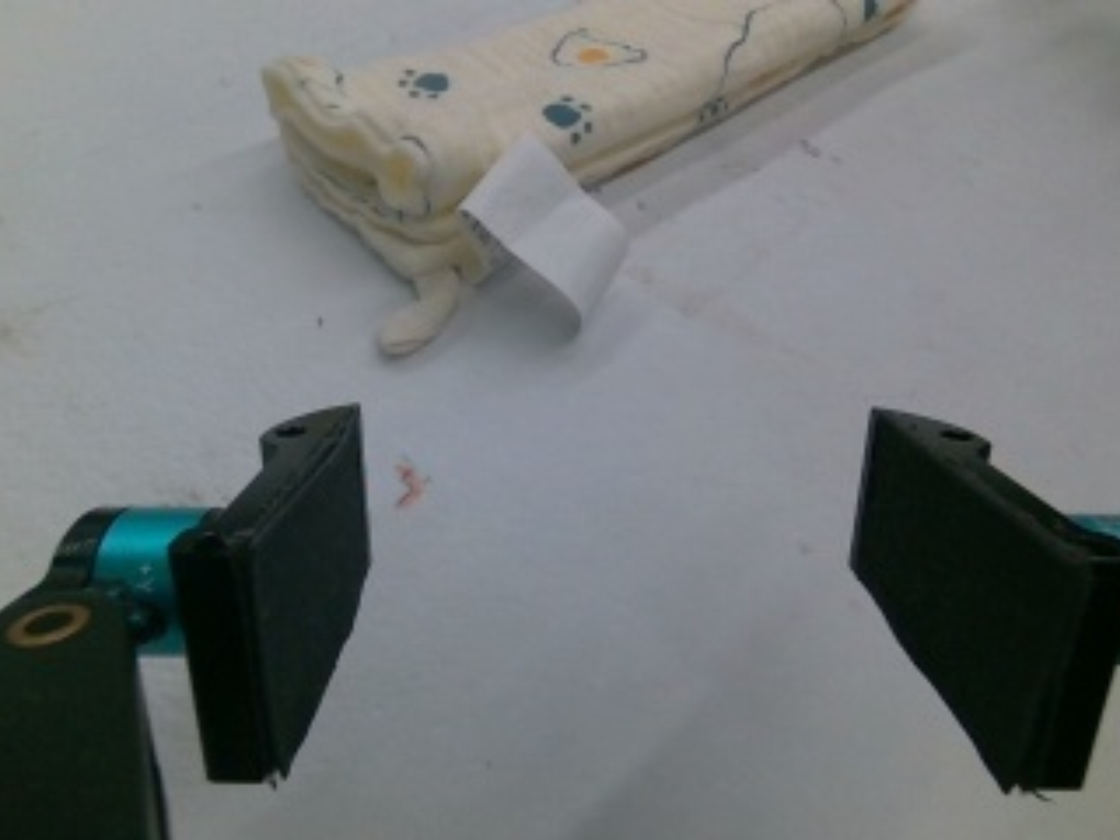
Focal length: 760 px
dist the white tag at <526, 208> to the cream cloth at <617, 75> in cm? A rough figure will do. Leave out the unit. 7
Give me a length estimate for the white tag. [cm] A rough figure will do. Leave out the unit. 4
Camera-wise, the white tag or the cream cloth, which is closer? white tag
